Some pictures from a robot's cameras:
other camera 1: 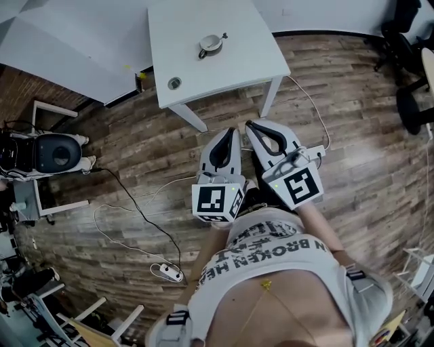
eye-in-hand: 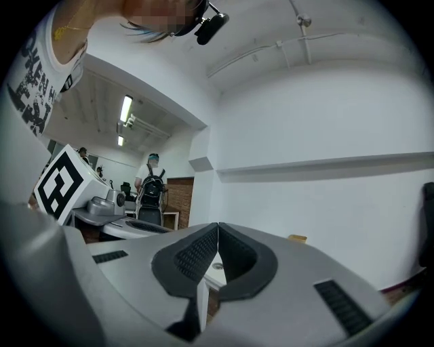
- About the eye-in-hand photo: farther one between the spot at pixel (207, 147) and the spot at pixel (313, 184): spot at pixel (207, 147)
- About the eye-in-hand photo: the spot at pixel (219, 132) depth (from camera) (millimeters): 1578
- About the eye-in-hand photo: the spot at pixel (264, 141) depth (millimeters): 1074
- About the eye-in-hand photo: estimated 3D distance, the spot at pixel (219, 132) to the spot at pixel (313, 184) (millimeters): 1424
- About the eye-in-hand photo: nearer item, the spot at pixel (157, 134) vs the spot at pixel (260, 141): spot at pixel (260, 141)
